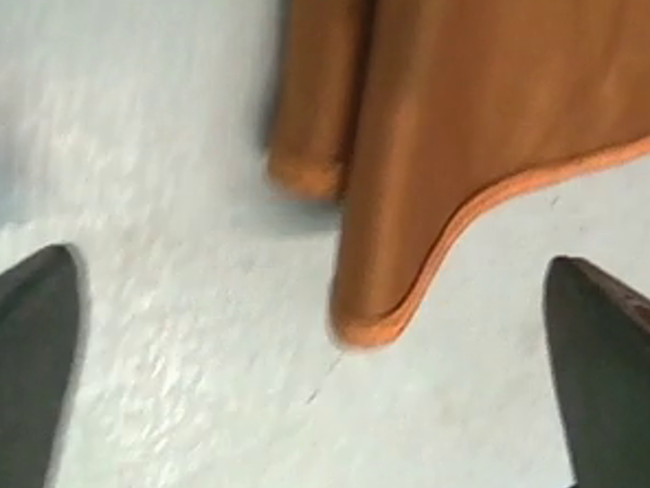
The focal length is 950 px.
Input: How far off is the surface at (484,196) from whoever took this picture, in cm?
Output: About 23.3cm from the camera.
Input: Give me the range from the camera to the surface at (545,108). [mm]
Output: Around 238mm.
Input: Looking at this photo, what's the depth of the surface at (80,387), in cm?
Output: The camera is 18.7cm from the surface at (80,387).
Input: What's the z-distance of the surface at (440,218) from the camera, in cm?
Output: 21.3cm.
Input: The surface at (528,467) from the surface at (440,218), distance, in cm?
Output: Around 19.3cm, point to point.
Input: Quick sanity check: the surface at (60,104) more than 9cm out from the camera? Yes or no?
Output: Yes
